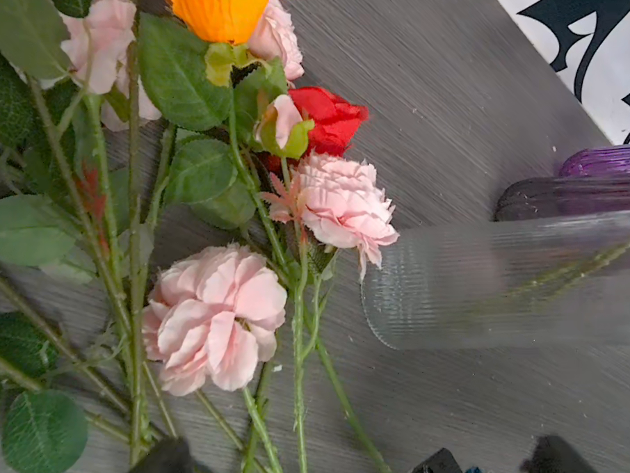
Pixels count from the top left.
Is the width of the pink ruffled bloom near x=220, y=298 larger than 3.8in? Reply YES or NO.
NO
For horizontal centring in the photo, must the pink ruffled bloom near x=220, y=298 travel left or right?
right
